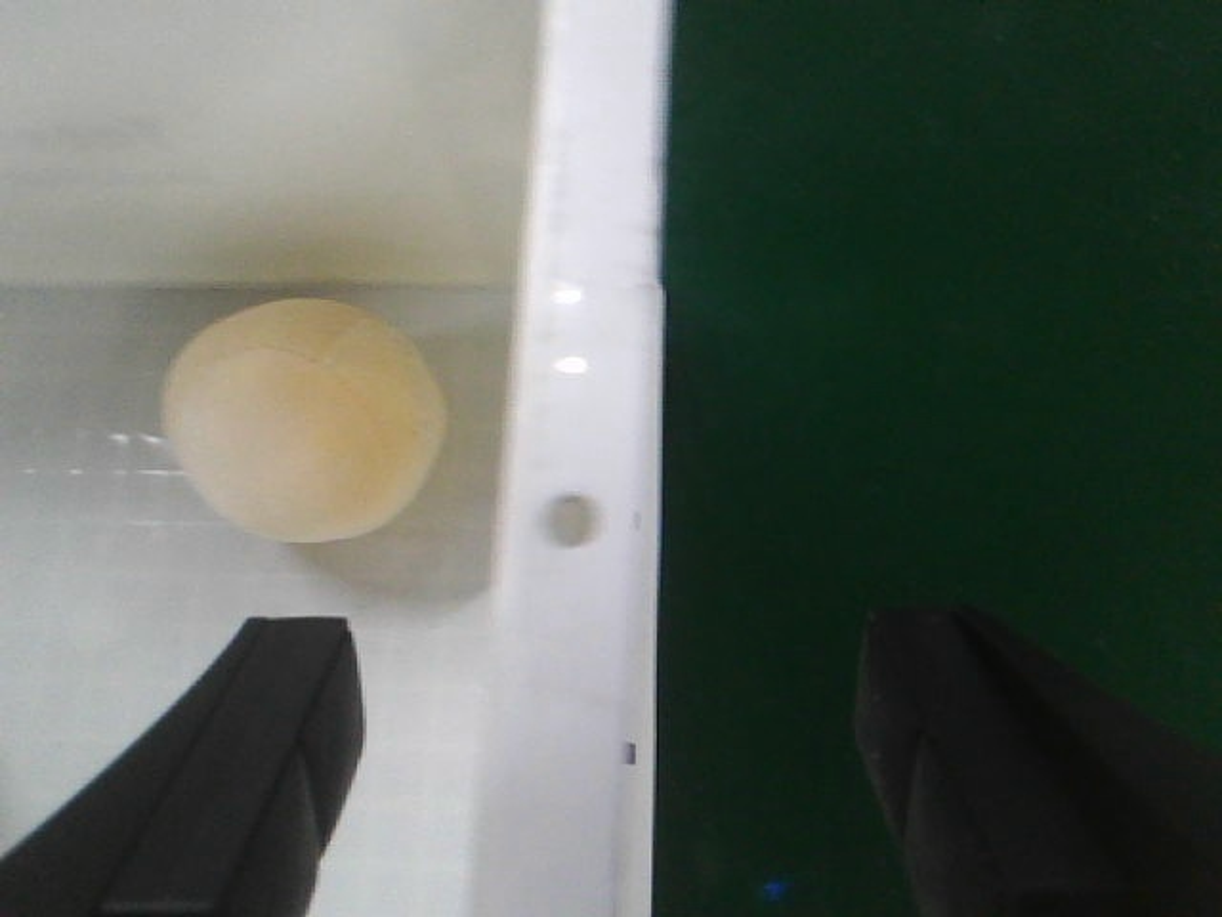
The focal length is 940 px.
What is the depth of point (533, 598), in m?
0.113
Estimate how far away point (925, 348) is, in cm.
35.2
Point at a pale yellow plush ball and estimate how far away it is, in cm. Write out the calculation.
Pixel: (302, 411)
Opposite edges: (190, 478), (422, 362)
Size in the image = √((422 - 190)² + (478 - 362)²) = 259 px
True size ≈ 7.8 cm
Depth = focal length × true size / size in the image = 940 × 7.8 / 259 = 28.3 cm
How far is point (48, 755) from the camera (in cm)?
32.0
